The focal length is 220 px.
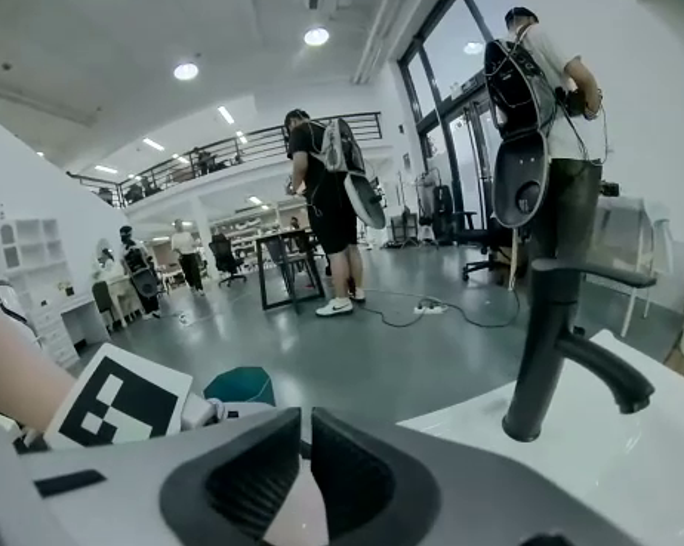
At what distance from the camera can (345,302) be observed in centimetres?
196.7

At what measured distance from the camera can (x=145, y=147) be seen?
5.54 m

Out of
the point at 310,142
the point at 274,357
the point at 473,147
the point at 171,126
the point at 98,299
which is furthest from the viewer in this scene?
the point at 171,126

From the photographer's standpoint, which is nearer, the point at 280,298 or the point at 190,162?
the point at 280,298

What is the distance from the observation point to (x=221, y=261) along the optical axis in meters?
4.83

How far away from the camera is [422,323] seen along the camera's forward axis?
1.57m

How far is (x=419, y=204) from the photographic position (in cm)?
501.9

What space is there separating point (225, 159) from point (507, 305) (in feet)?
23.31

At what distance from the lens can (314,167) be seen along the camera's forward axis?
177.2cm

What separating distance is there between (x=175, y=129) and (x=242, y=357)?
26.511 ft

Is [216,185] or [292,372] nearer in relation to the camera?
[292,372]

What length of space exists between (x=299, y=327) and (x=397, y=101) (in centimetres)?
583.9

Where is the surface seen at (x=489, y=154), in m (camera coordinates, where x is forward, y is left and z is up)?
(3.322, -2.479, 1.995)

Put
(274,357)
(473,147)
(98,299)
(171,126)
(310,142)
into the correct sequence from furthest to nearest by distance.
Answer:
(171,126)
(473,147)
(98,299)
(310,142)
(274,357)

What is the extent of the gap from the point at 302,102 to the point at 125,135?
5668mm

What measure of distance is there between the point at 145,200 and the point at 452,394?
806.1 centimetres

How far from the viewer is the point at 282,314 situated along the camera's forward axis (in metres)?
2.16

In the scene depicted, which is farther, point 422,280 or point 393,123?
point 393,123

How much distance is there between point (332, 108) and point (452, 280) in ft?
19.01

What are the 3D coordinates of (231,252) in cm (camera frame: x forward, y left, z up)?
(488.4, 258.0, 53.9)

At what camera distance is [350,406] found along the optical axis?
894 millimetres

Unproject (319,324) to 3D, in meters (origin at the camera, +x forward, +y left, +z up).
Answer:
(1.810, 0.186, -0.429)

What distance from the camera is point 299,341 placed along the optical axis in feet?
5.12
